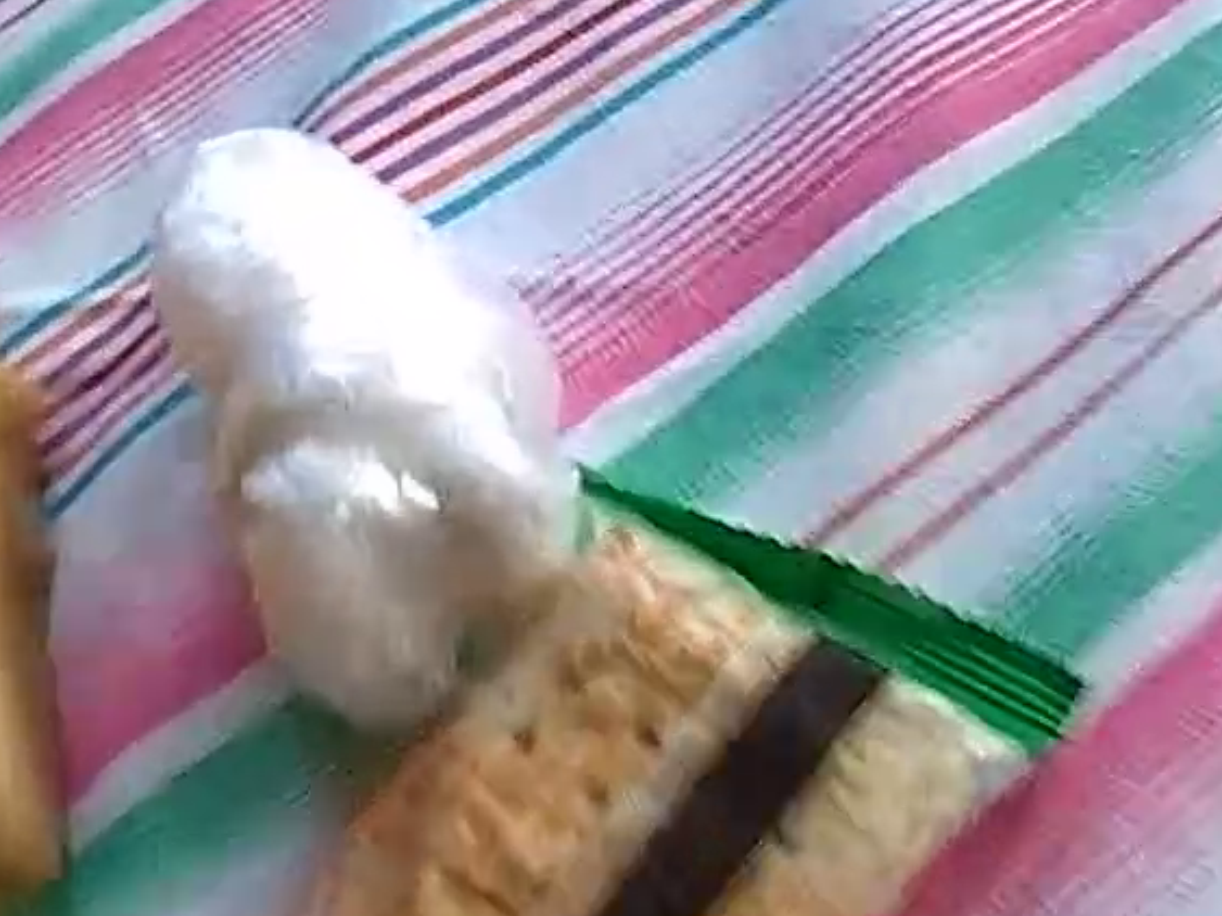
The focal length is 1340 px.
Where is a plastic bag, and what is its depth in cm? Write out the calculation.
Location: (391, 474)
Endpoints: (216, 464), (548, 353)
Size in pixels = sqrt((548 - 216)^2 + (464 - 353)^2) = 350 px
Real size: about 3.9 cm
Distance from the camera = focal length * real size / size in pixels = 1340 * 3.9 / 350 = 14.9 cm
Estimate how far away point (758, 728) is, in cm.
13.5
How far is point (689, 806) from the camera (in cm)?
13.4
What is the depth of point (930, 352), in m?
0.17
